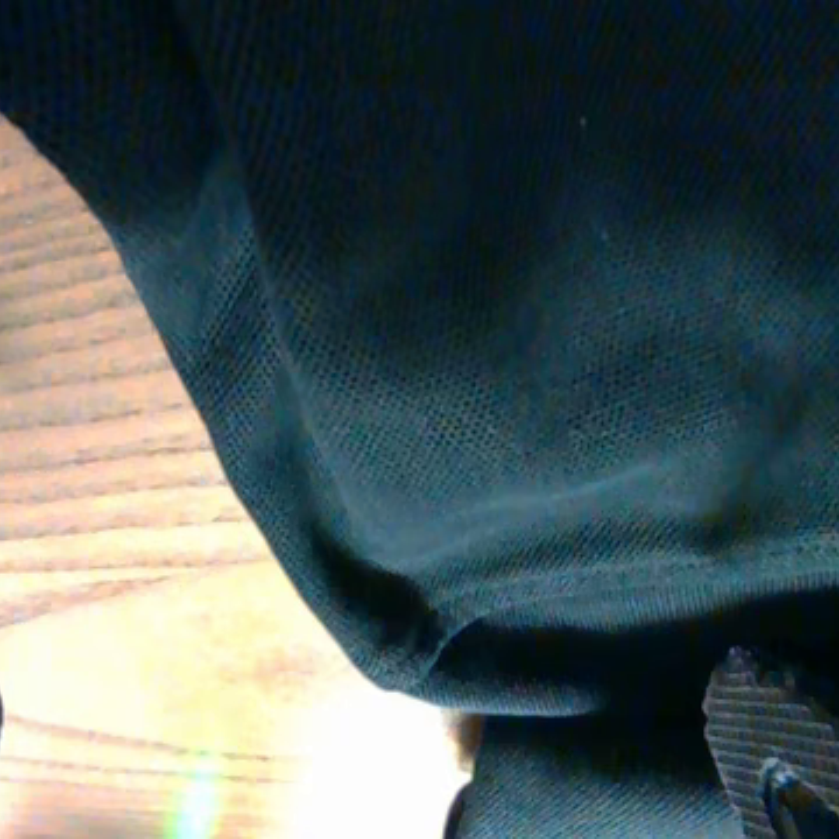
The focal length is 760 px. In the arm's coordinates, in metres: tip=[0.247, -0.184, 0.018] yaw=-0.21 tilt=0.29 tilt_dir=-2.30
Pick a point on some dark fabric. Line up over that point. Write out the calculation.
Dark fabric: pixel (611, 276)
Where the gripper would land: (374, 545)
Error right in the image ≈ 0.024 m
Error up in the image ≈ 0.045 m
Image right, in the arm's axes = (cos(yaw), sin(yaw)) = (cos(-0.21), sin(-0.21)) = (0.978, -0.208)
Image up, in the arm's axes = (-sin(yaw), cos(yaw)) = (0.208, 0.978)
Move = error right × image right + error up × image up = 0.024 × (0.978, -0.208) + 0.045 × (0.208, 0.978) = (0.033, 0.039) m
New position = tip + move = (0.247, -0.184) + (0.033, 0.039) = (0.280, -0.145) m
Length of the move = √(0.033² + 0.039²) = 0.051 m
Lined up already (within 0.02 m)? 0.051 ≥ 0.02, so no
